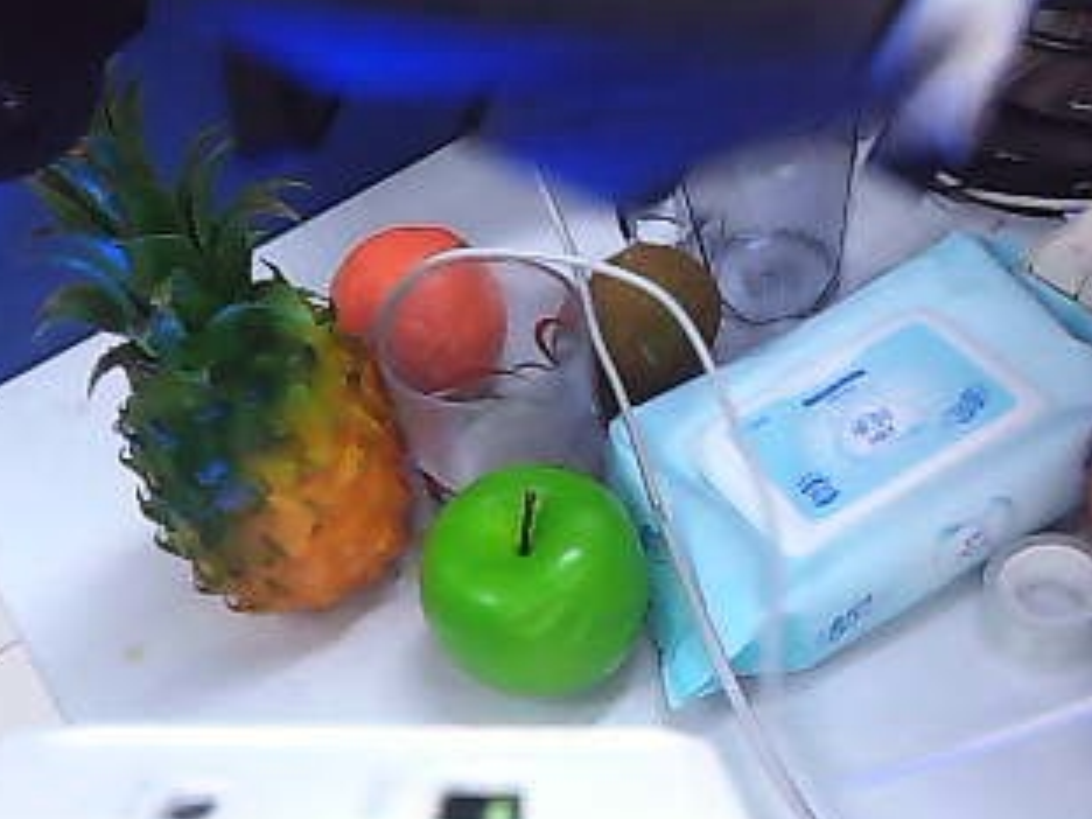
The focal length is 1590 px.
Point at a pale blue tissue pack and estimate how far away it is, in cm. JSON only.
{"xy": [918, 425], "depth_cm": 57.0}
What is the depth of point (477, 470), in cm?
61.5
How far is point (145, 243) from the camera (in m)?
0.506
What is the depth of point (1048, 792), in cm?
52.2
